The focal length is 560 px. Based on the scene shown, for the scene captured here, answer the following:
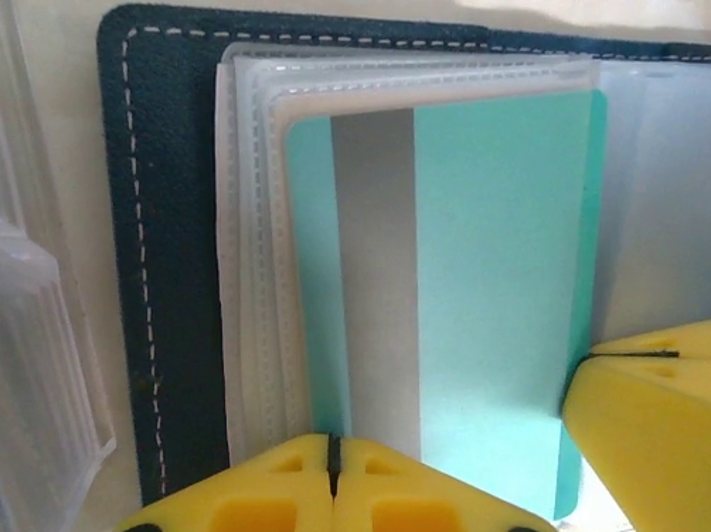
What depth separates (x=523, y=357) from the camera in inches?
4.01

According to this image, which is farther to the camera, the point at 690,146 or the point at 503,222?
the point at 690,146

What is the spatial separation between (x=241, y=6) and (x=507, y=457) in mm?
91

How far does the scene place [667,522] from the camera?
0.284ft

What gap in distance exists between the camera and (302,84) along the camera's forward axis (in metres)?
0.07

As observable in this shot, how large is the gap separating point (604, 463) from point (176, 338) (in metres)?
0.08

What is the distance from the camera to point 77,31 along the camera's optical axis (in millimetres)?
72

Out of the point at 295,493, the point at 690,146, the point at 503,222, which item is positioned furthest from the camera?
the point at 690,146

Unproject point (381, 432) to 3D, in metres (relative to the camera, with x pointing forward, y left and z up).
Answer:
(0.095, -0.004, -0.028)

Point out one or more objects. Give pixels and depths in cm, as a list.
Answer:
- teal credit card [496,273]: 9.4 cm

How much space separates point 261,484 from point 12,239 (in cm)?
4.7

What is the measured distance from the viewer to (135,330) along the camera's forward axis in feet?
0.26

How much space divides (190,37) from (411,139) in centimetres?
3.3

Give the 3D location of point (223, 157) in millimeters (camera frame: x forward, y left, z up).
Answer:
(74, 18, 15)

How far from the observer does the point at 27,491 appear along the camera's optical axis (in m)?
0.08

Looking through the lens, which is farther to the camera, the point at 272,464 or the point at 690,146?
the point at 690,146

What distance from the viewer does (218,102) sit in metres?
0.07

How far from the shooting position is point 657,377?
0.09m
